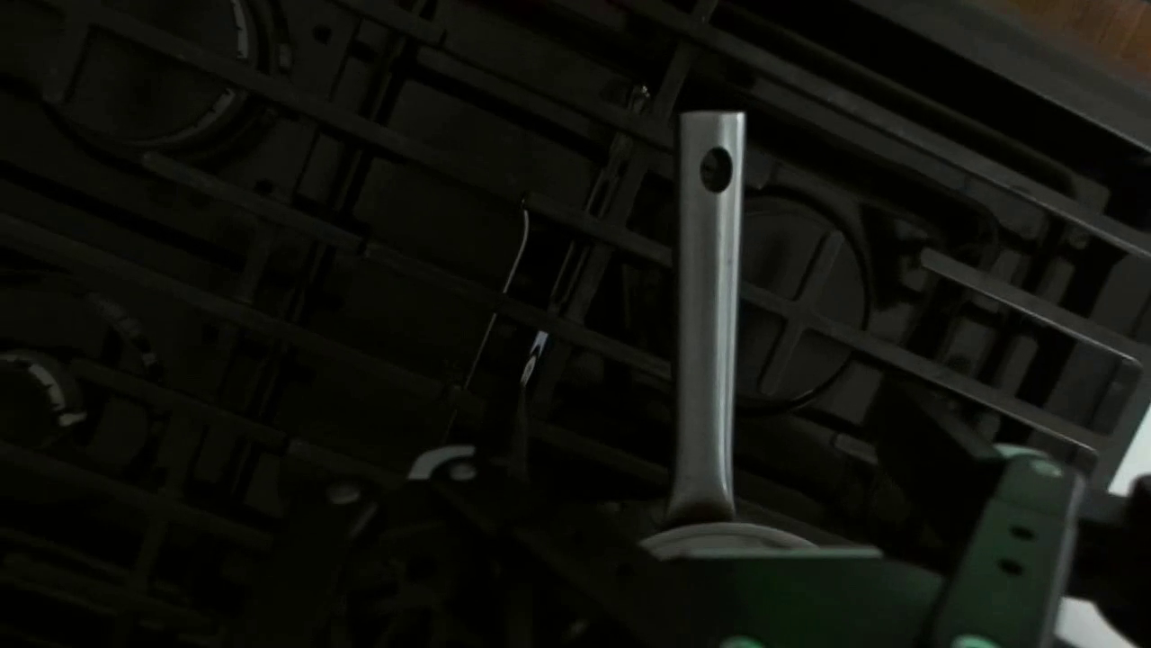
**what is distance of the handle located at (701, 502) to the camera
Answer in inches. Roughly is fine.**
The handle located at (701, 502) sits about 10 inches away.

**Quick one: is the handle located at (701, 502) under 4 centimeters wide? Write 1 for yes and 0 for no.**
1

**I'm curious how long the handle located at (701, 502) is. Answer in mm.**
About 151 millimeters.

